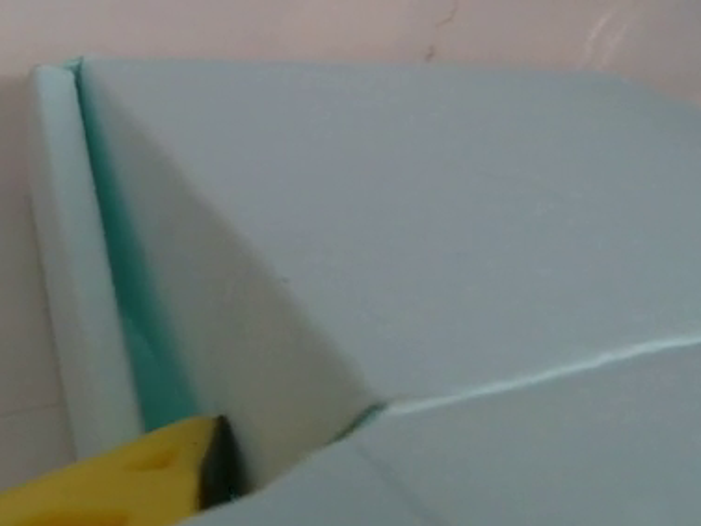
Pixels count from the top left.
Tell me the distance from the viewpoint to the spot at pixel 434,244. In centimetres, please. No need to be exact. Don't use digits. Eleven centimetres.
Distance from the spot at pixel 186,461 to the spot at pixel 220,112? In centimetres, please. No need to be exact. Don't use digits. Eight centimetres.
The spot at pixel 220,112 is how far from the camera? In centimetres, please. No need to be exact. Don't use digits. Fourteen centimetres.
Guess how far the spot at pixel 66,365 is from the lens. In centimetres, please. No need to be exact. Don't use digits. Thirteen centimetres.
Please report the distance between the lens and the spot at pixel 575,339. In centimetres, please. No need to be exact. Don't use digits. Ten centimetres.
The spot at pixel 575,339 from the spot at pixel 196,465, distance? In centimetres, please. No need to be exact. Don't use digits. Five centimetres.
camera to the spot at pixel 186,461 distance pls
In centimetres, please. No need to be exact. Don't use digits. Eight centimetres.
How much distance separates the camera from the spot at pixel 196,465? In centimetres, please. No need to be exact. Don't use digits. Eight centimetres.
